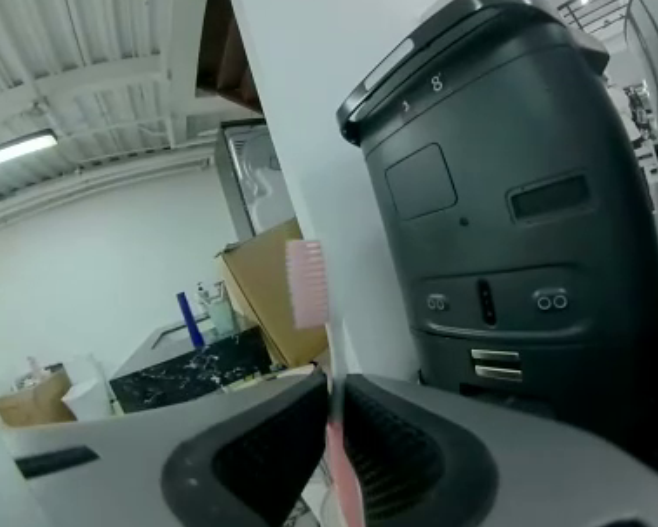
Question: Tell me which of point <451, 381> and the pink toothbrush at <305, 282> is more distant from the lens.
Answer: point <451, 381>

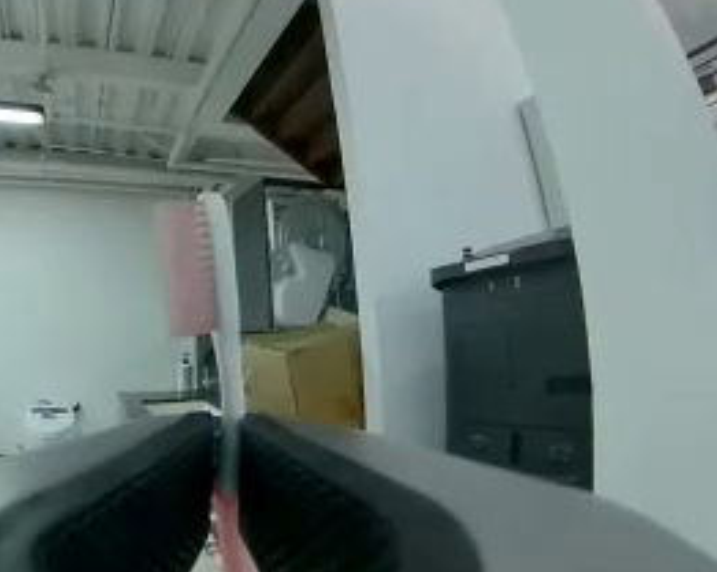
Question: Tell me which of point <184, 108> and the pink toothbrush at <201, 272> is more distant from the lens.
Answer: point <184, 108>

